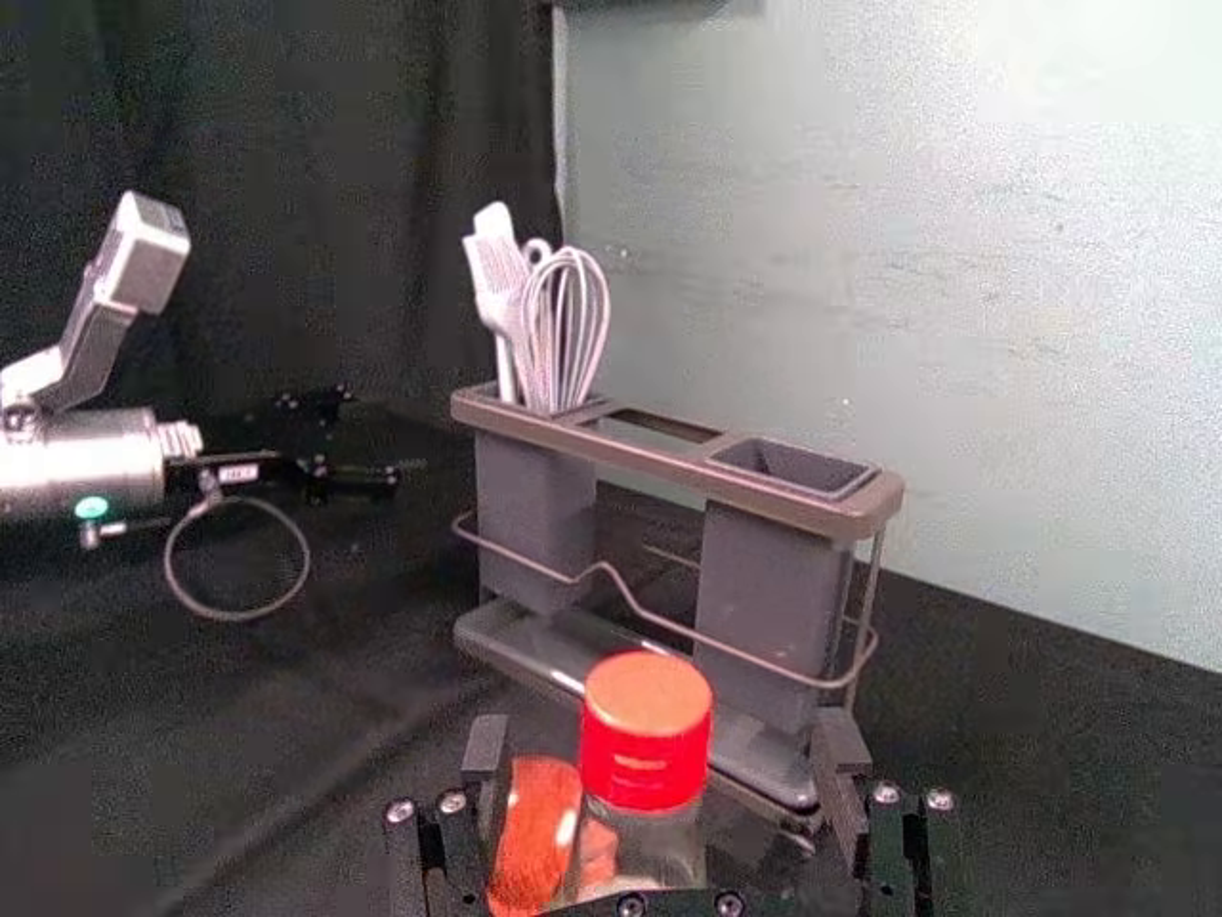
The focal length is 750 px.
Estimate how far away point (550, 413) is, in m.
0.392
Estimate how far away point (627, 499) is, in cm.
70.0
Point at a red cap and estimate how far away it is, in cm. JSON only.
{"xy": [646, 715], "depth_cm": 15.8}
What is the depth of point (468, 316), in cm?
102.2
